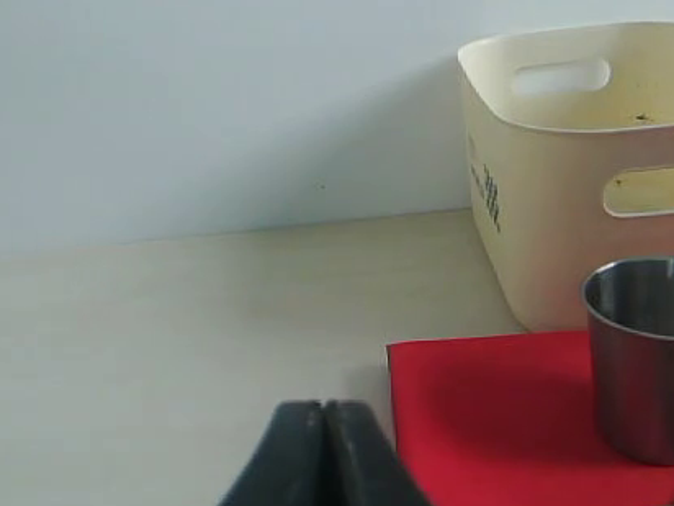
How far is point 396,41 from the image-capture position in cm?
61.5

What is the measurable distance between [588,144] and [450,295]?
0.572 ft

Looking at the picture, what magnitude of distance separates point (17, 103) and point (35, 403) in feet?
0.84

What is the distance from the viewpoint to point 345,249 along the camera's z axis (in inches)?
25.26

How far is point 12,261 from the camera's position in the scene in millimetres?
686

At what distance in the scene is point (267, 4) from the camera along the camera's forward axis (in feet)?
1.96

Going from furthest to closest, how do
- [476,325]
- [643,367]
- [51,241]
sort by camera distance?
[51,241]
[476,325]
[643,367]

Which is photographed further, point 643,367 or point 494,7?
point 494,7

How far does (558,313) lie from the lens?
48.3 cm

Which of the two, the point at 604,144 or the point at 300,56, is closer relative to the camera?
the point at 604,144

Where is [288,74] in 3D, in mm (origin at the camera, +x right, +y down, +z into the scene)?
(-38, -139, 625)

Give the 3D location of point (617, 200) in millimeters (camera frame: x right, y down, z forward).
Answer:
(203, -38, 590)

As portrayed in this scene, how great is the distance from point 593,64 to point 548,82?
36mm

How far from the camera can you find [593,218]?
441 millimetres

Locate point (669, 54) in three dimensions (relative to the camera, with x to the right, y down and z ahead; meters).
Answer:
(0.245, -0.146, 0.602)

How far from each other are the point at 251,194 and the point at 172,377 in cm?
21.3

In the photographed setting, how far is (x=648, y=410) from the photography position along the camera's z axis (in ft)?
1.20

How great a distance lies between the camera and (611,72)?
0.64 m

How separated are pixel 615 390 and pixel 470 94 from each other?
0.24 m

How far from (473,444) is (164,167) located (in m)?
0.37

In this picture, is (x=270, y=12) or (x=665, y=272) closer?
(x=665, y=272)

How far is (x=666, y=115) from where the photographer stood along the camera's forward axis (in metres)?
0.62

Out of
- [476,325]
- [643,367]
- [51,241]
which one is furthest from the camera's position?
[51,241]
